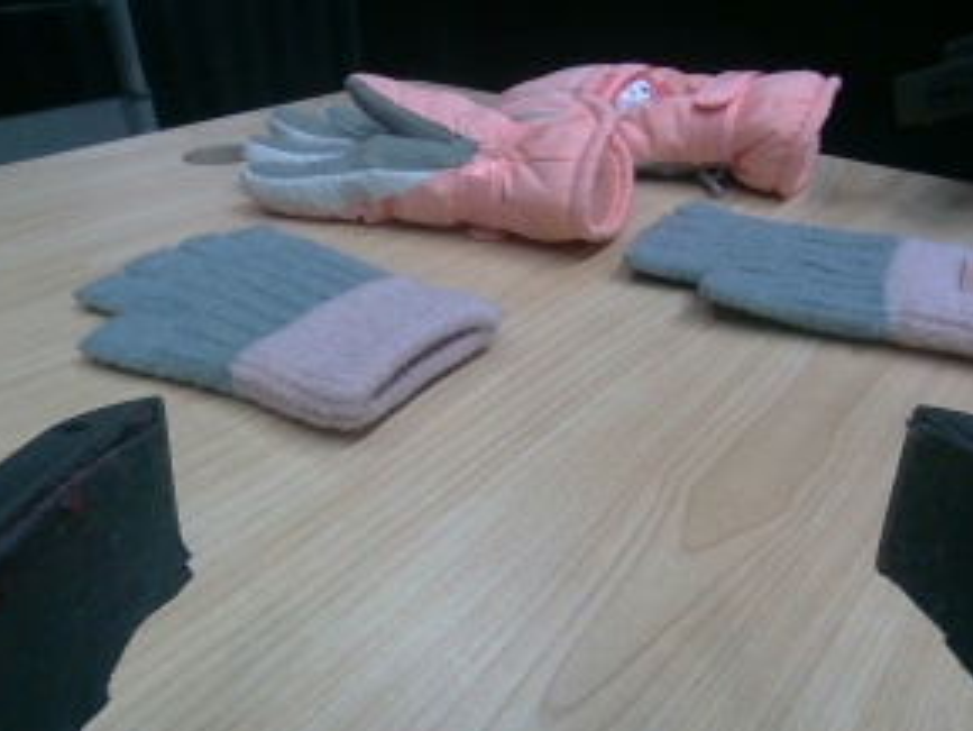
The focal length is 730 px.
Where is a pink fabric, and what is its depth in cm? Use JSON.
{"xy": [735, 119], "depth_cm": 38.1}
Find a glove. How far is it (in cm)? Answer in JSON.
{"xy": [260, 318], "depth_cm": 25.3}
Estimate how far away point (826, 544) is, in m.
0.181
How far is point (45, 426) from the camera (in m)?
0.222
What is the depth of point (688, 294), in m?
0.298
